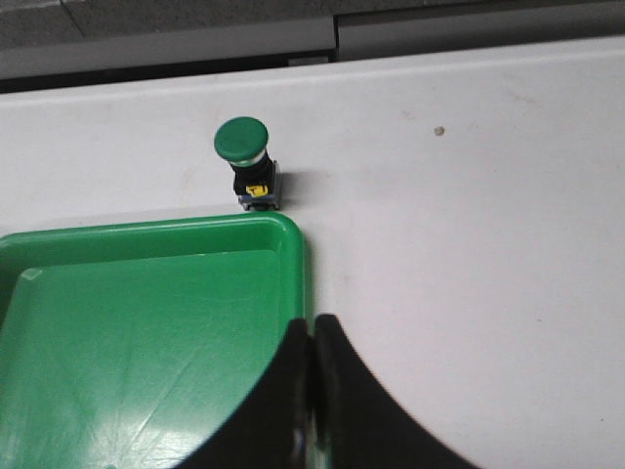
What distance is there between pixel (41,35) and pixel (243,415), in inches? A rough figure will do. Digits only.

19

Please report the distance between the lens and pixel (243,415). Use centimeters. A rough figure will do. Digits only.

7

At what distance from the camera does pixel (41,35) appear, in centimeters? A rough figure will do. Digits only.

44

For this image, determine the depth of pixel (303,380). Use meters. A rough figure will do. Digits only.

0.09

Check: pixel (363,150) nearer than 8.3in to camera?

no

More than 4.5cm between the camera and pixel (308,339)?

yes

